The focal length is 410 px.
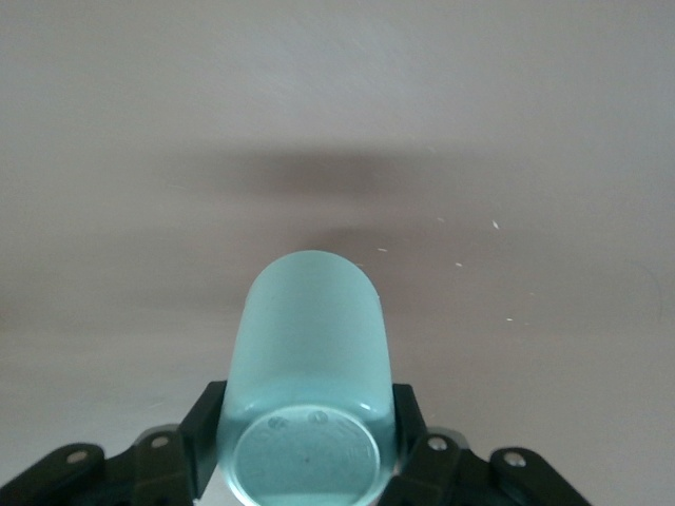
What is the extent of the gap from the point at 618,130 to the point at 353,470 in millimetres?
272

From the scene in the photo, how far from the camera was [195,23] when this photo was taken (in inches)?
9.51

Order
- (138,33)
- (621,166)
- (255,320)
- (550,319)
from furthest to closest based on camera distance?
(550,319), (621,166), (138,33), (255,320)

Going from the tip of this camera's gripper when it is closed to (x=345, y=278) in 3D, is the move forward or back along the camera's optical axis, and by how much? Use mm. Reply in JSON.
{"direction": "forward", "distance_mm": 25}

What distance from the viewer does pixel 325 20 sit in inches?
9.54

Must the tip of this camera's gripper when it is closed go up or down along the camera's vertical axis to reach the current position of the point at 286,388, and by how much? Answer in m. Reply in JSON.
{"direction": "up", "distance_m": 0.019}

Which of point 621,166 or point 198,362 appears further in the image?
point 198,362

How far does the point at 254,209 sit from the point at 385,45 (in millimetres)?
133

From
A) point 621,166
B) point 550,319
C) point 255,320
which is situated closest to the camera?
point 255,320

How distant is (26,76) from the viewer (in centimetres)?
24.9

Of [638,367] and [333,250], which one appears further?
[638,367]

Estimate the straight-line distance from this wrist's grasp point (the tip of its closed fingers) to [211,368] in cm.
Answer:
18.3

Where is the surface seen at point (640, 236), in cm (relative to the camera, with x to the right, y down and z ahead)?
(21.7, -1.3, 29.2)

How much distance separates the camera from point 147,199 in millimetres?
276

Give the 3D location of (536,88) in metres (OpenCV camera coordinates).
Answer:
(0.124, -0.106, 0.257)

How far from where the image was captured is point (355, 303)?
17.5 centimetres

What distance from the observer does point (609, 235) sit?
0.954ft

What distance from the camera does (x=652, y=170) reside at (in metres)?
0.276

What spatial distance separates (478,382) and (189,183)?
0.876ft

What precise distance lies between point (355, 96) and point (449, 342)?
0.634 ft

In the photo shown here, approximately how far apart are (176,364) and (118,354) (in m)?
0.045

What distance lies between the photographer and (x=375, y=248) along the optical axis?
290 millimetres

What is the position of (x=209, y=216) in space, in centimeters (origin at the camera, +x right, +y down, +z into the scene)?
(-9.0, -2.6, 28.0)

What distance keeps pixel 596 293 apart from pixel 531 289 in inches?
2.02

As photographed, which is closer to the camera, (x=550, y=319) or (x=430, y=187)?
(x=430, y=187)

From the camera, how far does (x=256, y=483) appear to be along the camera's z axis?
12.7 cm

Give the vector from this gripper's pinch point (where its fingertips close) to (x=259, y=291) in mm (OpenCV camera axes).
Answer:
(-25, -43, 21)
